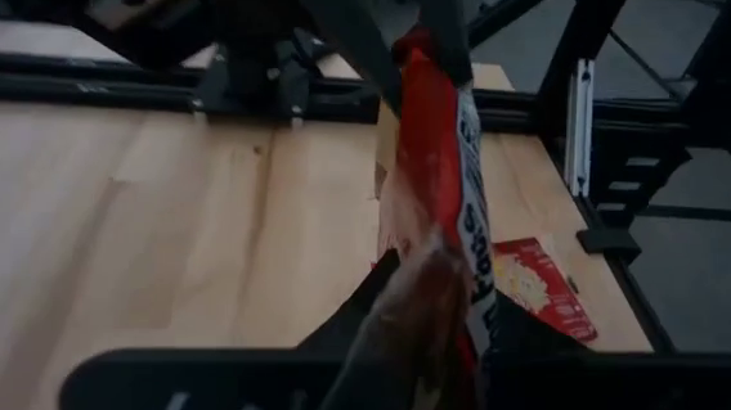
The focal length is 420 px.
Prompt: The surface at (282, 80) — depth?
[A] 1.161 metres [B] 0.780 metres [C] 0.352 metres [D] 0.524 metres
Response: [D]

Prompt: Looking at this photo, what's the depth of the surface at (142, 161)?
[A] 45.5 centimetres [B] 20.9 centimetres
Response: [A]

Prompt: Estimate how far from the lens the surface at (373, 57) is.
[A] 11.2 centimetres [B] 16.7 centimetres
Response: [A]

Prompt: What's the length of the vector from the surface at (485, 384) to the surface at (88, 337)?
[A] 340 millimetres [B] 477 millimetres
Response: [A]

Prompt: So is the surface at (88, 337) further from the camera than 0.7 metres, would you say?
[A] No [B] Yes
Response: [A]

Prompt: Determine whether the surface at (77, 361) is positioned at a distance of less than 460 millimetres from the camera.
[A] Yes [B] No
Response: [A]

